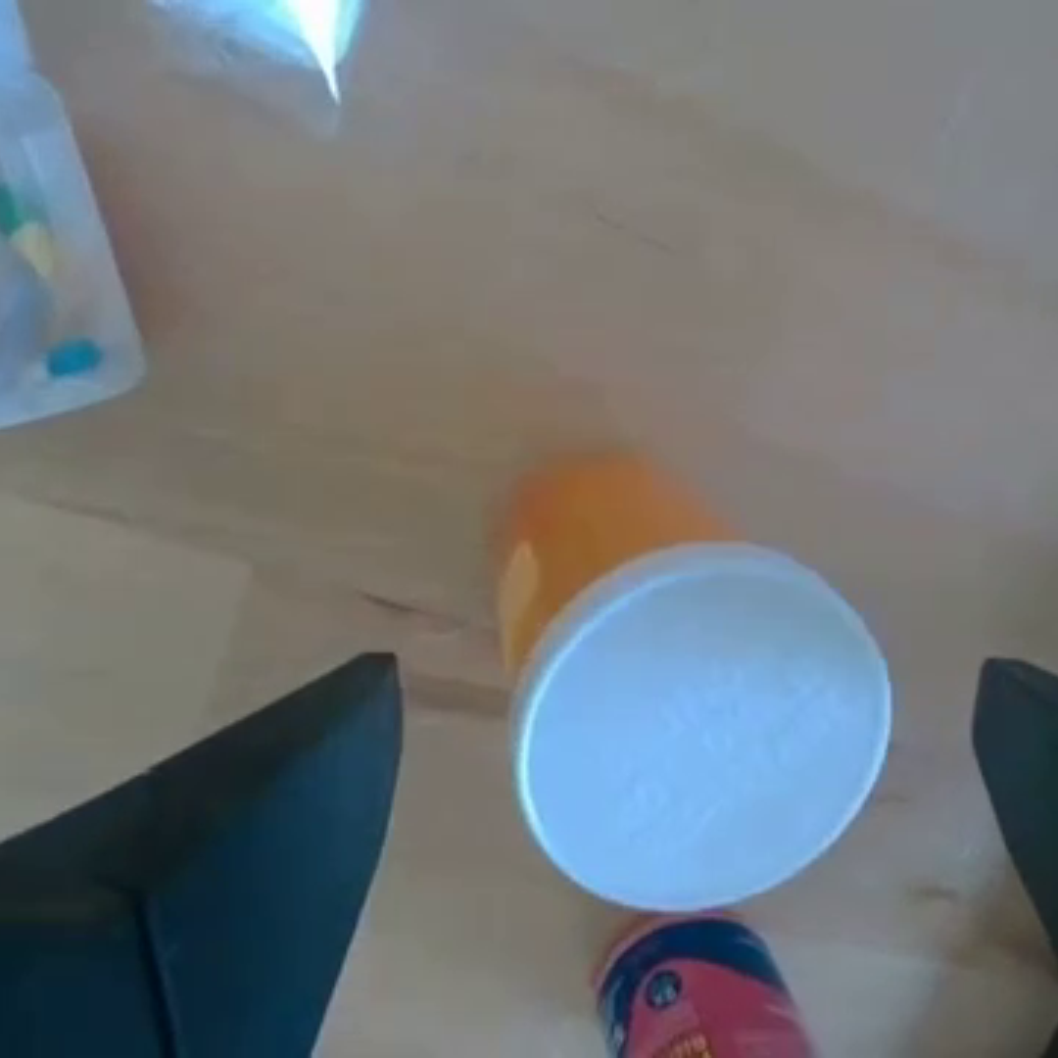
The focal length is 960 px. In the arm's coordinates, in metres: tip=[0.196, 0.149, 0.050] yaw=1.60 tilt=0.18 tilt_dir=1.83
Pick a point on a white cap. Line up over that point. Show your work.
White cap: at (692, 721)
Going straight down, the gripper lands at: (697, 695)
Offset right in the image ≈ -0.002 m
Offset up in the image ≈ 0.000 m
Image right, in the arm's axes = (cos(yaw), sin(yaw)) = (cos(1.60), sin(1.60)) = (-0.029, 1.000)
Image up, in the arm's axes = (-sin(yaw), cos(yaw)) = (-1.000, -0.029)
Move = offset right × image right + offset up × image up = -0.002 × (-0.029, 1.000) + 0.000 × (-1.000, -0.029) = (0.000, -0.002) m
Target = tip + move = (0.196, 0.149) + (0.000, -0.002) = (0.196, 0.147) m
Length of the move = √(0.000² + (-0.002)²) = 0.002 m
Already lined up (within 0.02 m)? 0.002 < 0.02, so yes
